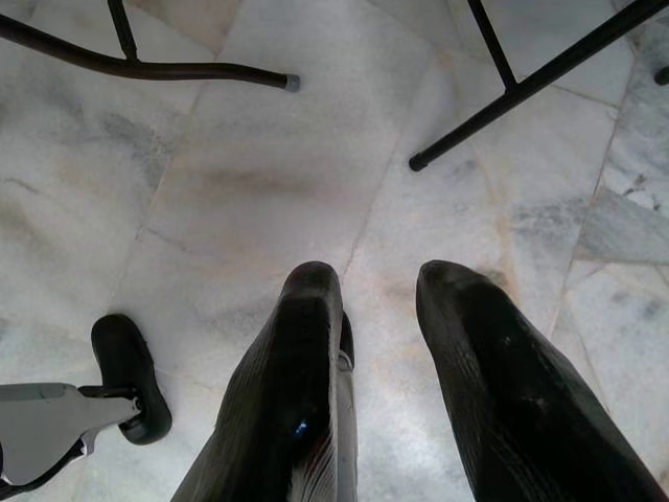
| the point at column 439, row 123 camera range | 67 centimetres |
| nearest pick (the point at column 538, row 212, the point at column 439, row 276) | the point at column 439, row 276 |
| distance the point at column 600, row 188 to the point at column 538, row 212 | 11 centimetres |
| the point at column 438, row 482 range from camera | 62 centimetres |
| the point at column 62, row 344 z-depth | 64 centimetres |
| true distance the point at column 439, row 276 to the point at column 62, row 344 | 72 centimetres |
